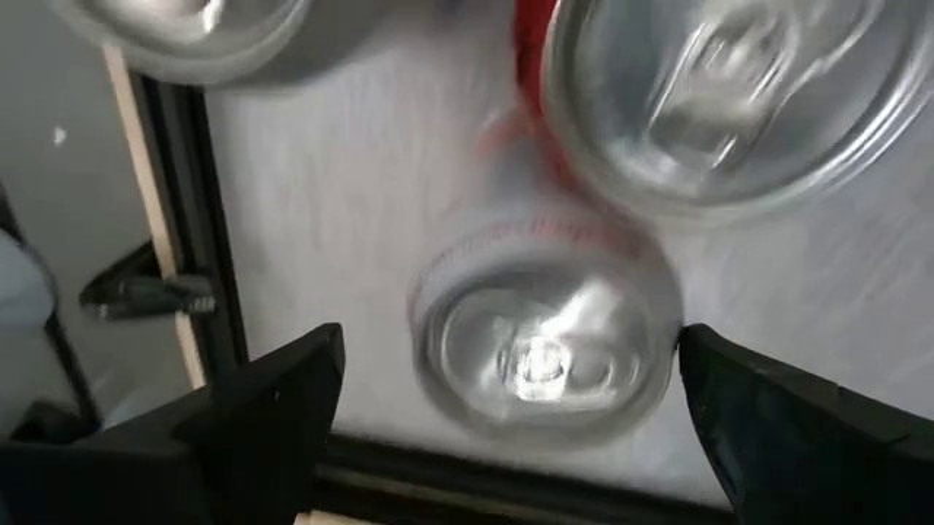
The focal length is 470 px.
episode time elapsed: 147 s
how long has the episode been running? It's been running for 147 s.
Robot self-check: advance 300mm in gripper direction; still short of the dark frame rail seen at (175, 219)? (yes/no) no
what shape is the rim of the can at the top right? It's round, though the photo's edge cuts some of it off.
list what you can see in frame Metal cans, two black gripper fingers, a pale surface with a dark border, a black clip-like part and a dark cable.
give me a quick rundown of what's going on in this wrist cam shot The camera looks down at drink cans standing on a pale, shiny surface with a dark border. One can sits between the two black gripper fingers, with another can at the upper right and part of a round metal item at the upper left. Off to the left, past the border, there's a grey area with a black clip-like part and a dark cable.
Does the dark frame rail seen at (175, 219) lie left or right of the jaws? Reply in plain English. That's left.
